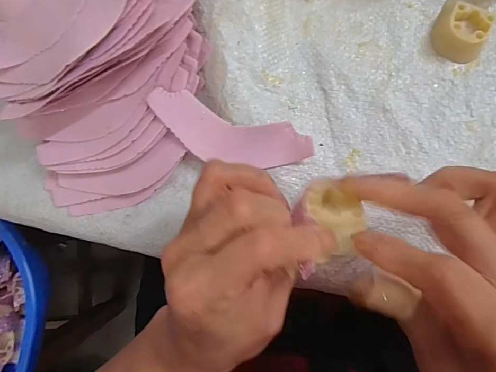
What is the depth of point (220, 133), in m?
0.243
